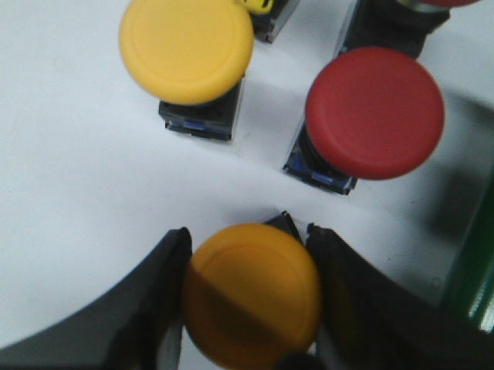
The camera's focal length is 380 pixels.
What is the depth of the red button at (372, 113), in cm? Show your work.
True span ≈ 3.8 cm
Edge pixels: (306, 113), (444, 113)
Span in the image = 444 − 306 = 138 px
Distance from the camera = focal length × true span / span in the image = 380 × 3.8 / 138 = 10.5 cm
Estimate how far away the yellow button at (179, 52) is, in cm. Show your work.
True span ≈ 3.7 cm
Edge pixels: (121, 52), (251, 52)
Span in the image = 251 − 121 = 130 px
Distance from the camera = focal length × true span / span in the image = 380 × 3.7 / 130 = 10.8 cm
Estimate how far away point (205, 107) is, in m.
0.141
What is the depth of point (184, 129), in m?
0.167
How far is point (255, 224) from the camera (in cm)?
10.3
